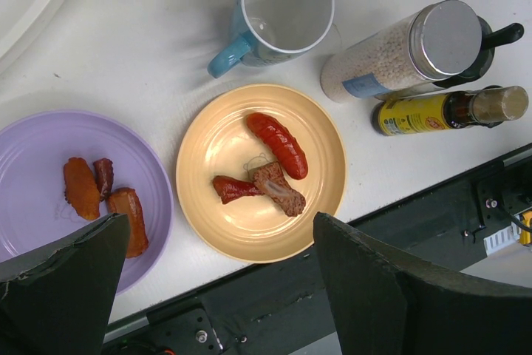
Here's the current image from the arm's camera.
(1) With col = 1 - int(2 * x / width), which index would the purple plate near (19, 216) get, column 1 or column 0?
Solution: column 1
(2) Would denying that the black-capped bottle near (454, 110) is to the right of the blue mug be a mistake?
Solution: yes
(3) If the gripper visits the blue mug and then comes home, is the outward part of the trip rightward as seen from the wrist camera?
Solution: yes
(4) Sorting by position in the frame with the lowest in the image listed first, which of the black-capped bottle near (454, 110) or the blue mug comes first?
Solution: the black-capped bottle
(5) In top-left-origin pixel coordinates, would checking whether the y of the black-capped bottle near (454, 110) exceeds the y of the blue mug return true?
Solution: yes
